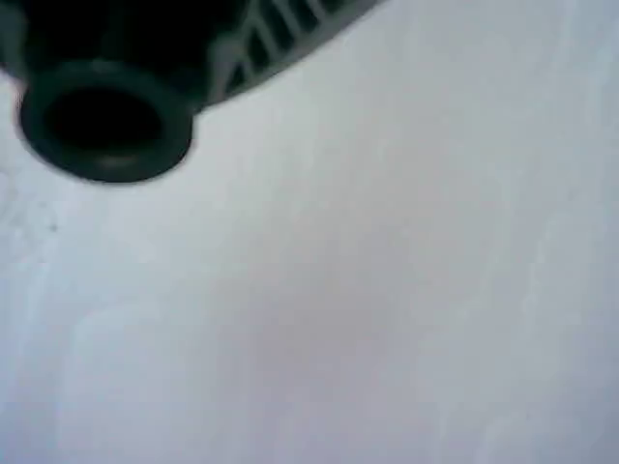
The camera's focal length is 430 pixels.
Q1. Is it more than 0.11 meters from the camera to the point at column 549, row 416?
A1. Yes.

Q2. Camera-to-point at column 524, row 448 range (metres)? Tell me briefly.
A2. Somewhere near 0.259 meters.

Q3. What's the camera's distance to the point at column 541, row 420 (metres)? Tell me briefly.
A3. 0.259 meters.

